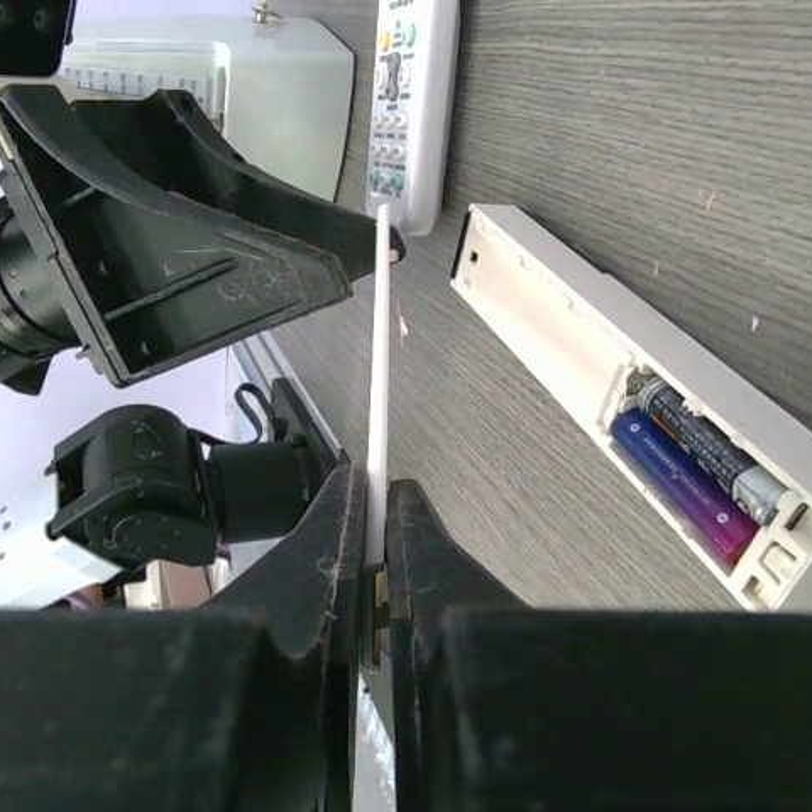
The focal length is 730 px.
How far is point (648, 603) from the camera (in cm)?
20.2
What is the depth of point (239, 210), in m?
0.285
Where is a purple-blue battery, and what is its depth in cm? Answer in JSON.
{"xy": [728, 528], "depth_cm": 14.7}
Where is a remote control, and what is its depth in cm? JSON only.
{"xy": [415, 49], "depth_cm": 26.8}
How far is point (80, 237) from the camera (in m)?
0.243
